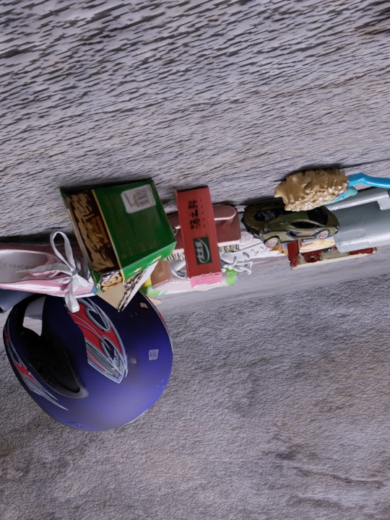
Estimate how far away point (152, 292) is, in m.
1.352
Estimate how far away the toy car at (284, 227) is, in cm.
97.8
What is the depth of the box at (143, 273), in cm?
91.6
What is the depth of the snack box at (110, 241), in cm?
76.4
